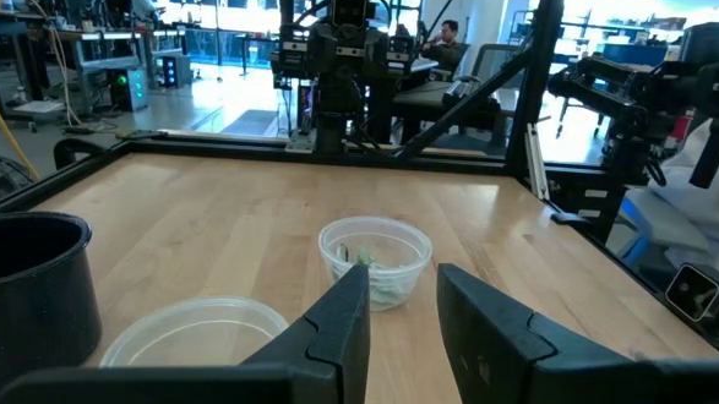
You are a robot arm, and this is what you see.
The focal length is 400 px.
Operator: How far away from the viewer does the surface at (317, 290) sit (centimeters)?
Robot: The camera is 38.3 cm from the surface at (317, 290).
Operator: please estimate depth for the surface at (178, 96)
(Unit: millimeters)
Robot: Roughly 4509 mm.
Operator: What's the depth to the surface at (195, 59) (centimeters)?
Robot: 456.0 cm from the camera.
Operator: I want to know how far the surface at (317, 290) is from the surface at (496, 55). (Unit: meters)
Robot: Looks like 2.419 m.
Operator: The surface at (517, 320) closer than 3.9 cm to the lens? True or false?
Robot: false
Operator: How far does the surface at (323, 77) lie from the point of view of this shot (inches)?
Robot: Around 26.8 in.
